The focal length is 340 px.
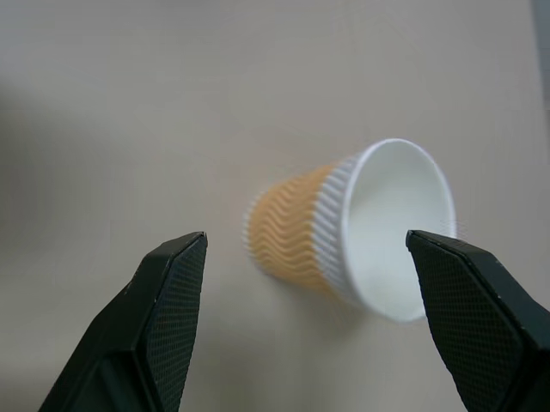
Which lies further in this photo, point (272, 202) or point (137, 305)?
point (272, 202)

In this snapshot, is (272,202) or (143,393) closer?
(143,393)

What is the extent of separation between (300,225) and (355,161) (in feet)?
0.123

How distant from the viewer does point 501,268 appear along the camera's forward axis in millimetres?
73

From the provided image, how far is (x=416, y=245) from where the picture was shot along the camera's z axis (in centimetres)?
9.9

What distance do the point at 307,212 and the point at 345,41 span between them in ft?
0.598

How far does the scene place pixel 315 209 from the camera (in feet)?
0.482

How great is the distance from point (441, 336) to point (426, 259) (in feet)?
0.066

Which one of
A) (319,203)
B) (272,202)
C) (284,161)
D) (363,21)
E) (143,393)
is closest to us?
(143,393)

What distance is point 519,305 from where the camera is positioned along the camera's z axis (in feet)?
0.209

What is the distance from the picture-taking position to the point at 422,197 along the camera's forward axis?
0.562 feet

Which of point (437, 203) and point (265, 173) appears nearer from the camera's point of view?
point (437, 203)

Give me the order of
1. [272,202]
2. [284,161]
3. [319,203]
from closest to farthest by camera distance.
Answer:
[319,203] → [272,202] → [284,161]

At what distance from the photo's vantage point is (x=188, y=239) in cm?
9.3

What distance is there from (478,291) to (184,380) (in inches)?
2.66

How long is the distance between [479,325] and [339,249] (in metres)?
0.070

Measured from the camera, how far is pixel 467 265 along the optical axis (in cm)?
7.4

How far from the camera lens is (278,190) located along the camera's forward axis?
0.605 feet

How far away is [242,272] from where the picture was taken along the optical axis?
0.201m

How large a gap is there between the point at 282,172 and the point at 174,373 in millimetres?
164

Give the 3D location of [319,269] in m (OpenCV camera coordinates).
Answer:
(0.022, 0.027, 0.151)

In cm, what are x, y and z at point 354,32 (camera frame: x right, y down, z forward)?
(6.9, -14.5, 27.4)

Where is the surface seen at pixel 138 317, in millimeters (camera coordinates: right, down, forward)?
(-24, 20, 62)
